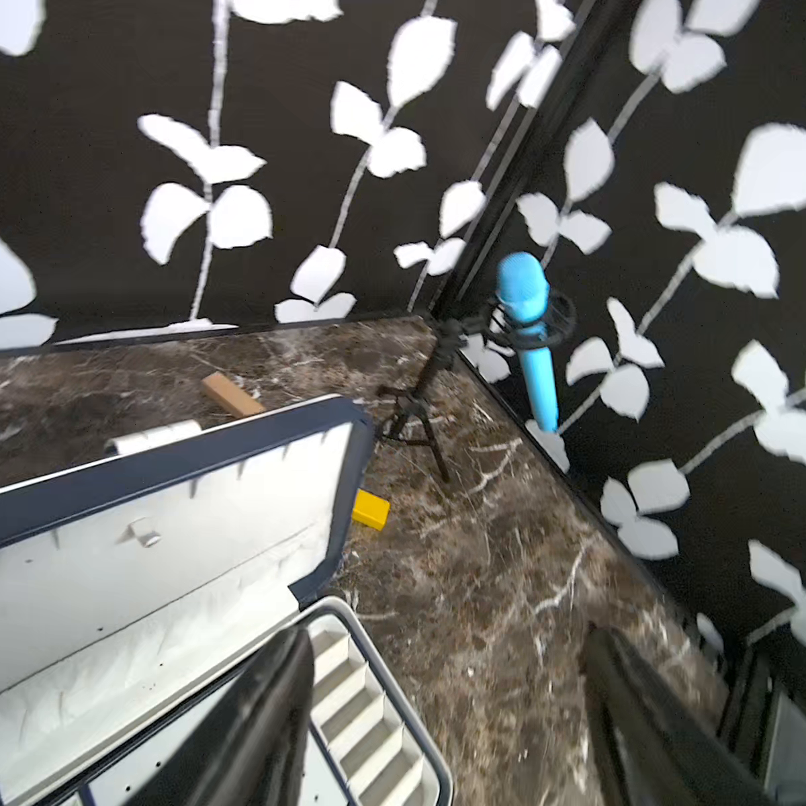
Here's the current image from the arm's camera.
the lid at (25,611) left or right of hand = left
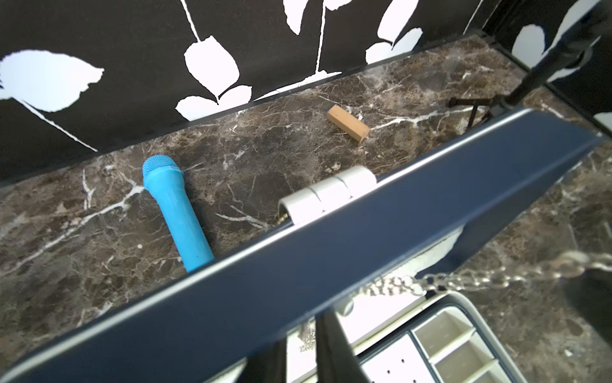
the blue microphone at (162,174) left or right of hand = left
